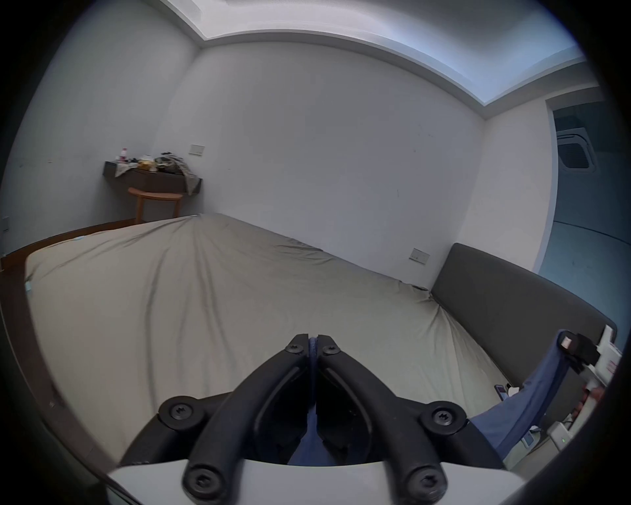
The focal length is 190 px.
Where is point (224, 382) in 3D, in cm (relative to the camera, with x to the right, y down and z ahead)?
(-17.3, 24.3, 27.2)

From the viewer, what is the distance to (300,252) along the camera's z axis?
121.7 centimetres

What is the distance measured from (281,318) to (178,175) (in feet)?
4.63

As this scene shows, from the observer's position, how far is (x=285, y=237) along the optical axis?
143.3cm

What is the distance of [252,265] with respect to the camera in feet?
2.61

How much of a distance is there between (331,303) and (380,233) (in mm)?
883

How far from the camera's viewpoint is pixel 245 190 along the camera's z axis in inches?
55.50

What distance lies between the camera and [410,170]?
1265 mm

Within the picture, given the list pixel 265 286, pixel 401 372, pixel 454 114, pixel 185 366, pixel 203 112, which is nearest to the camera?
pixel 185 366

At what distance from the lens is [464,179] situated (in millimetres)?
1216

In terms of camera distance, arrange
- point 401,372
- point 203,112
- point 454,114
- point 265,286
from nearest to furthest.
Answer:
1. point 401,372
2. point 265,286
3. point 454,114
4. point 203,112

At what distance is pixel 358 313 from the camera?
0.73 metres

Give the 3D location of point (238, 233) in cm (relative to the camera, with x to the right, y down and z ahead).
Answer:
(-50.2, -13.2, 115.2)

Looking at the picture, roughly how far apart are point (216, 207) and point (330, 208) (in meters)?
0.99

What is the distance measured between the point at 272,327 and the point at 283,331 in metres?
0.03

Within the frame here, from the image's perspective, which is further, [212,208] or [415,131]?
[212,208]

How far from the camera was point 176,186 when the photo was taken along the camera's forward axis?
1.13 m

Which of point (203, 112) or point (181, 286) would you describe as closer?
point (181, 286)

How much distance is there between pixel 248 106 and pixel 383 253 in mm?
1718

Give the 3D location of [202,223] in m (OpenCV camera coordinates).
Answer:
(-0.734, -0.196, 1.068)

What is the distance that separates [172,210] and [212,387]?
142.0 centimetres

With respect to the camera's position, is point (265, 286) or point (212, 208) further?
point (212, 208)

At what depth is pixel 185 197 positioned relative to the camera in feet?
4.76
